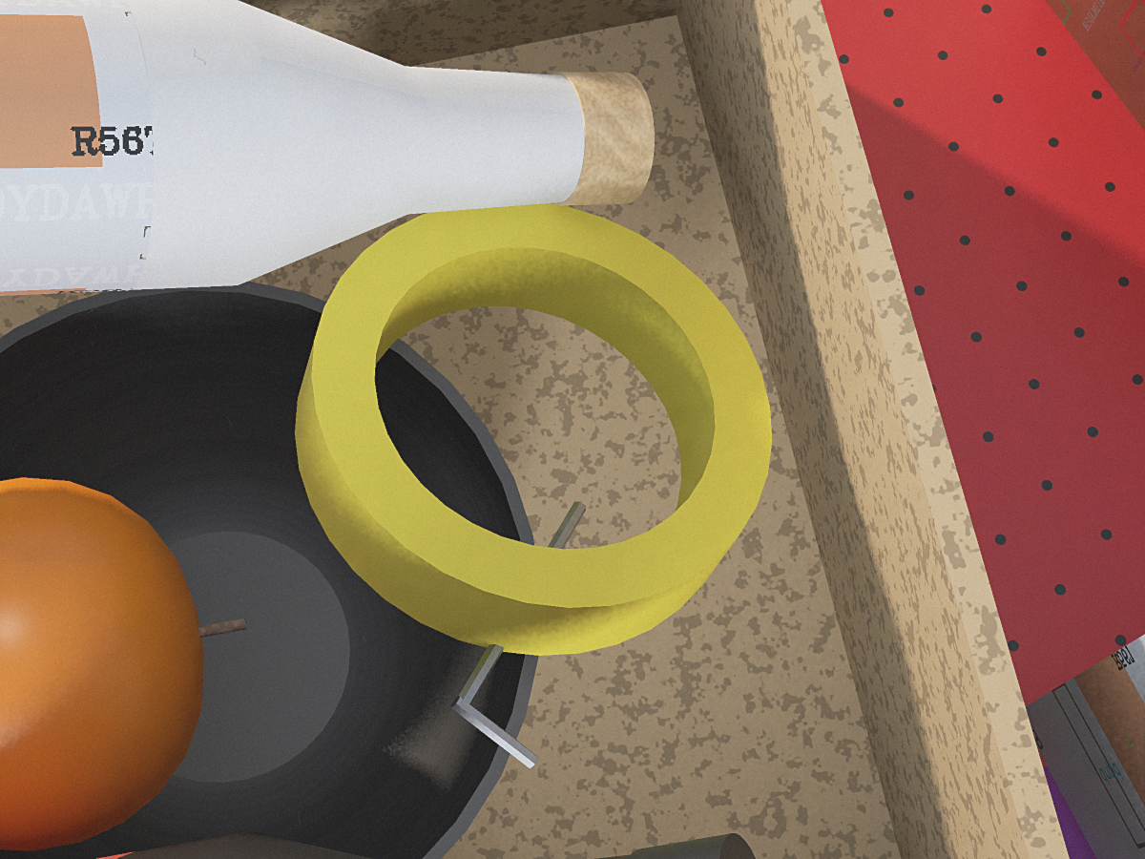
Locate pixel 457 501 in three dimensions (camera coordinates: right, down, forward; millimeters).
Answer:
(-27, 17, 459)

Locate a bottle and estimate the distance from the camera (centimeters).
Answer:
(265, 142), 38.0 centimeters

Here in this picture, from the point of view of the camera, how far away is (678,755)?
47.5 centimetres

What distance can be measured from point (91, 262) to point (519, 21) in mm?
176

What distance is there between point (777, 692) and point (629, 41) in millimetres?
182

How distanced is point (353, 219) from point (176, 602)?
8.9 cm

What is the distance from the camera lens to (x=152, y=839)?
1.499 feet

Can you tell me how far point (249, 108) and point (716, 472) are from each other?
125 millimetres

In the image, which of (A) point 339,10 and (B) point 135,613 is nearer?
(B) point 135,613

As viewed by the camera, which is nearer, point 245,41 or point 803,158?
point 245,41

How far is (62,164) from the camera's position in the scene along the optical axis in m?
0.364

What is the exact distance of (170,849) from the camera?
35.5 centimetres

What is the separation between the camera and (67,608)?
38.7 centimetres

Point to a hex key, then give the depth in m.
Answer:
(492, 657), 0.406 m

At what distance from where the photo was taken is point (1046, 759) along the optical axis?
18.75 inches

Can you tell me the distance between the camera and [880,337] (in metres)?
0.384

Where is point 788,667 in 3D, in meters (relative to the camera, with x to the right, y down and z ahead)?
(0.054, 0.059, 0.481)

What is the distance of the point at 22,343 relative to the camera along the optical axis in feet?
1.451

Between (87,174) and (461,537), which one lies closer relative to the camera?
(87,174)
